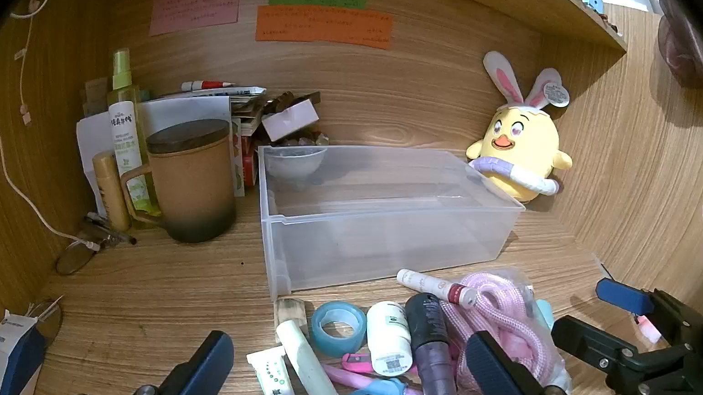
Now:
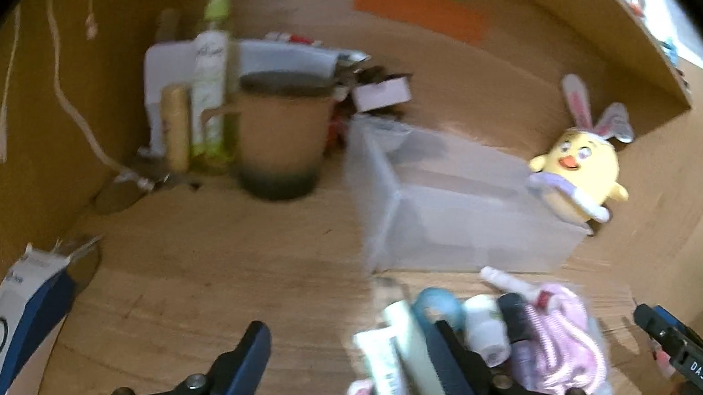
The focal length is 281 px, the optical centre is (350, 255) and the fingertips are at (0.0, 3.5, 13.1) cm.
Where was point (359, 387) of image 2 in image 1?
out of view
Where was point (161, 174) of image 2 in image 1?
[105, 234]
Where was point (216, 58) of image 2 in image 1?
[127, 124]
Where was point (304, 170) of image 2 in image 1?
[218, 210]
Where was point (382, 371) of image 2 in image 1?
[270, 388]
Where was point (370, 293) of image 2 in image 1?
[274, 316]
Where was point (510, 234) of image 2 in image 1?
[432, 232]
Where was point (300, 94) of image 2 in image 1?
[193, 145]
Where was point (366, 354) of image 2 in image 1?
[257, 374]
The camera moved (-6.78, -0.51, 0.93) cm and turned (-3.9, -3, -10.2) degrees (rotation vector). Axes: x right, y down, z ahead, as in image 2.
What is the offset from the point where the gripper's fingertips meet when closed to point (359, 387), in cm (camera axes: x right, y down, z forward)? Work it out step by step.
In image 1: out of view, so can't triangulate
Depth ≈ 14.5 cm
Right of the camera ≈ 0.5 cm
Down from the camera ≈ 7.5 cm
Offset = (right, down, depth) - fingertips = (0.5, 7.5, 14.5) - (0.0, 3.5, 13.1) = (0.5, 4.0, 1.4) cm
Between the fingers? no
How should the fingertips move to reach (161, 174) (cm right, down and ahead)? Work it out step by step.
In image 1: (105, 234)
Lens distortion: too large to triangulate
Depth ≈ 24.8 cm
Right of the camera ≈ -20.7 cm
Down from the camera ≈ -8.9 cm
Offset = (right, down, depth) - fingertips = (-20.7, -8.9, 24.8) - (0.0, 3.5, 13.1) = (-20.7, -12.4, 11.7) cm
Between the fingers? no
